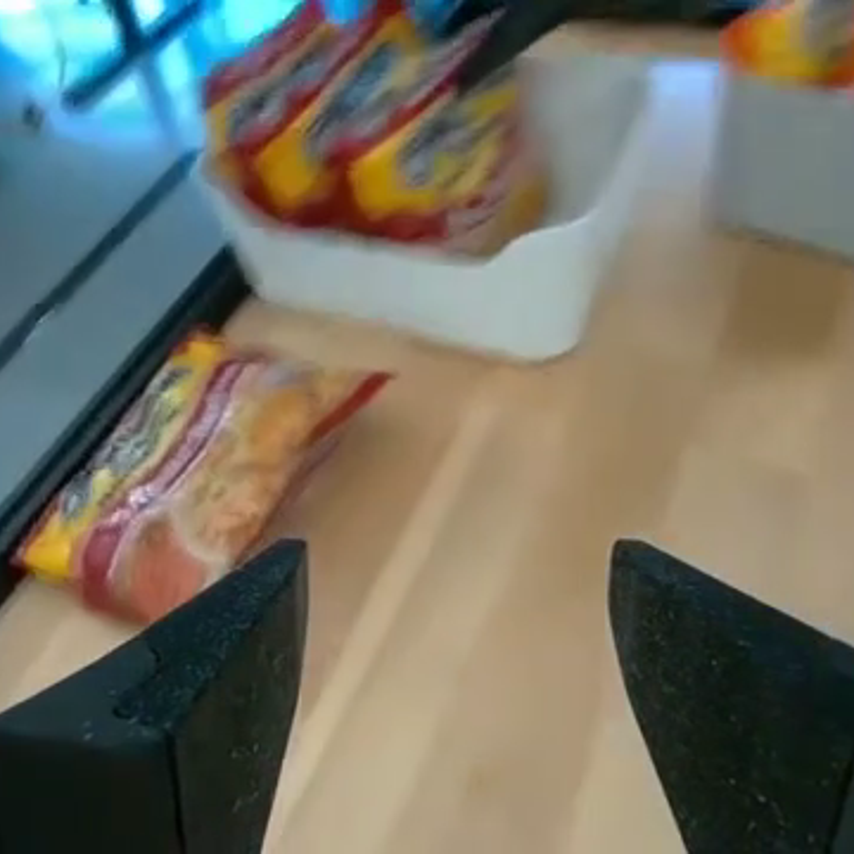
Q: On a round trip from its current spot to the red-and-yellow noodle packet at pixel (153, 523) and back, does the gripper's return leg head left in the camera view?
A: no
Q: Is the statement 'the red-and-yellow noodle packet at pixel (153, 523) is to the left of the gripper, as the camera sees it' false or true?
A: true
